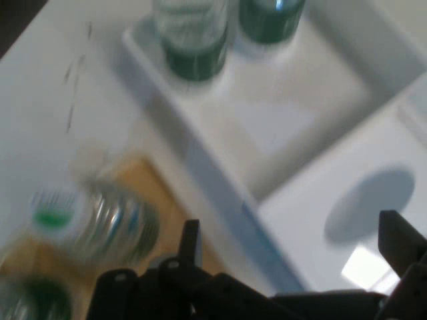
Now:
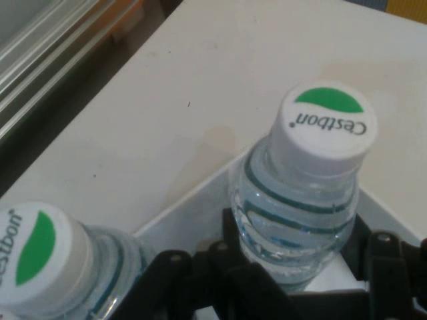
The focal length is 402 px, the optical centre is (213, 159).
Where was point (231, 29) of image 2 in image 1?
out of view
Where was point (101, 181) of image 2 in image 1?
out of view
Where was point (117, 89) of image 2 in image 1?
out of view
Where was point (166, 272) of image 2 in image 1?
on the gripper
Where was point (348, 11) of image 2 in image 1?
out of view
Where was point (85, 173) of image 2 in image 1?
out of view
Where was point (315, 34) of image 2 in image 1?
out of view
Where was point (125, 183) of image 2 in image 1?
out of view
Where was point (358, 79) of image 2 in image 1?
out of view
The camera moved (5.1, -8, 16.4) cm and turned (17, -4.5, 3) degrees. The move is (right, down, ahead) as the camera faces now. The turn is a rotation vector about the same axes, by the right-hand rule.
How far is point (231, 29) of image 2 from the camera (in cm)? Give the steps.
In image 1: out of view, so can't triangulate
Depth ~ 43.3 cm
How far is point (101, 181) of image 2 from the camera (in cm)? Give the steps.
In image 1: out of view, so can't triangulate
Depth ~ 35.5 cm
